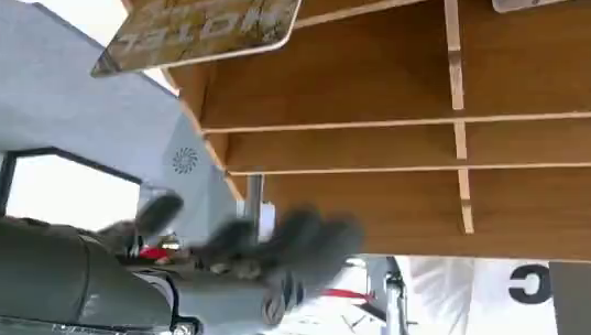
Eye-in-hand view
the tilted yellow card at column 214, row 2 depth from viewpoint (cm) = 11.9
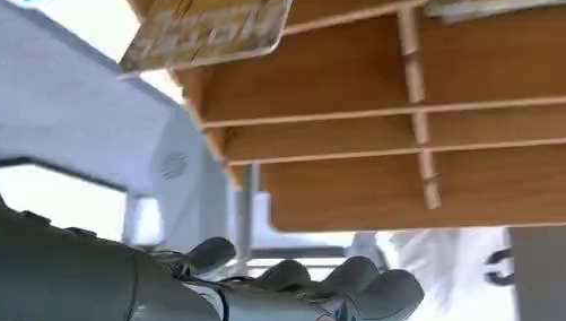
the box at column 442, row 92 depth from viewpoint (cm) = 21.0
